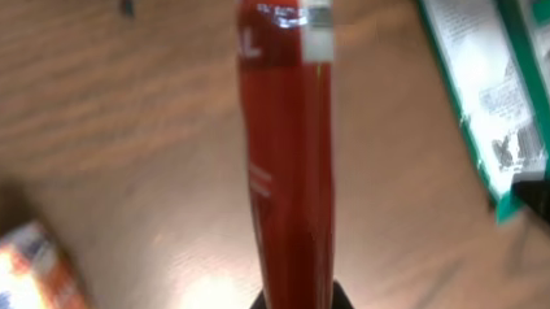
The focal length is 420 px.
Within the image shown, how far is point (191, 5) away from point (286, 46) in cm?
23.3

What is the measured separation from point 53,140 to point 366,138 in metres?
0.200

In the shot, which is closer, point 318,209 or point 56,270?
point 318,209

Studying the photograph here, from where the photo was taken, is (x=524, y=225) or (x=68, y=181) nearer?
(x=68, y=181)

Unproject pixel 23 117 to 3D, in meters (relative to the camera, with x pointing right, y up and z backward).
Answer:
(-0.146, 0.021, -0.251)

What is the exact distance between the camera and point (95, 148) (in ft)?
0.854

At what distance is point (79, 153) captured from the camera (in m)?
0.259

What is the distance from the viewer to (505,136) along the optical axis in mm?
306

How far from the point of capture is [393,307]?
0.313 m

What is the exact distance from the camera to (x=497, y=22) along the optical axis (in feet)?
0.963

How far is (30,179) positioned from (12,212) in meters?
0.022

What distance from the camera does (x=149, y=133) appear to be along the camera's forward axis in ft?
0.873

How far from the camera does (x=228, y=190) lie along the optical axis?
0.280 metres

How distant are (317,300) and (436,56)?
278 millimetres

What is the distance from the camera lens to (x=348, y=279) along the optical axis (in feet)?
0.995

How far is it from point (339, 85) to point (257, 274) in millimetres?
141

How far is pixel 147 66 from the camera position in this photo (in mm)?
262

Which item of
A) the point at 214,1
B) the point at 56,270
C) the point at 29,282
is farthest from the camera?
the point at 214,1

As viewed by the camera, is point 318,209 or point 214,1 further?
point 214,1

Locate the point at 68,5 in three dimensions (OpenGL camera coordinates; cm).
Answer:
(-12.0, 8.7, -25.0)

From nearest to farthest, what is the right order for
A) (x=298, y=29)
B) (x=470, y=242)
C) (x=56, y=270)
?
(x=298, y=29), (x=56, y=270), (x=470, y=242)

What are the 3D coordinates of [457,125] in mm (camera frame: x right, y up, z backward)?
(138, 22, -311)

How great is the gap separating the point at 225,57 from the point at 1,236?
6.72 inches
